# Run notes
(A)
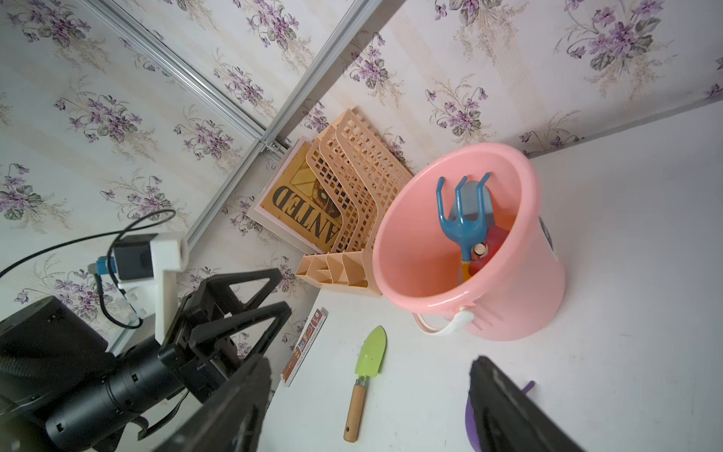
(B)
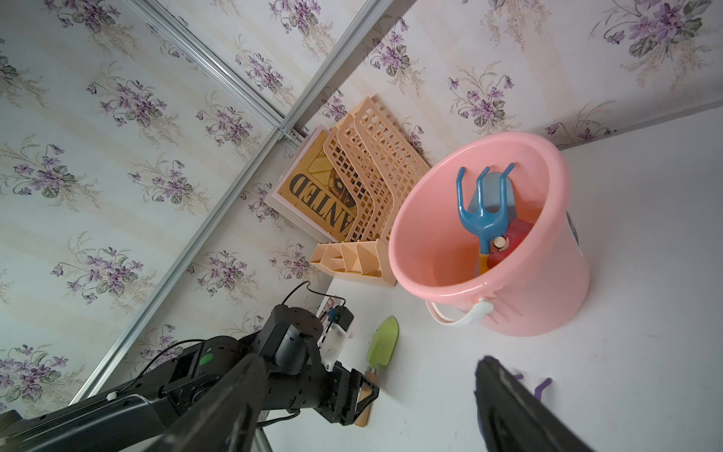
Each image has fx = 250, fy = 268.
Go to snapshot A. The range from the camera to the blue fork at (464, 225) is 0.361 m.
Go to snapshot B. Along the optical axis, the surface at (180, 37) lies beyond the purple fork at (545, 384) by 0.373 m.
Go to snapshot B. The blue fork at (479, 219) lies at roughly 0.357 m from the camera.
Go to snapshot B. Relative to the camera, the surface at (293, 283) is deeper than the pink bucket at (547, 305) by 0.527 m.
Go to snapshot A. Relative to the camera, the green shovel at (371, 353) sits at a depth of 0.500 m.
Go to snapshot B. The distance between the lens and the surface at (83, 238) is 0.553 m.
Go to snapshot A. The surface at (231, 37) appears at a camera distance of 0.581 m.
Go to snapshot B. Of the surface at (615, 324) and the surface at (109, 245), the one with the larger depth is the surface at (109, 245).
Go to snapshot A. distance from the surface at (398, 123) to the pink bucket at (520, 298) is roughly 0.451 m
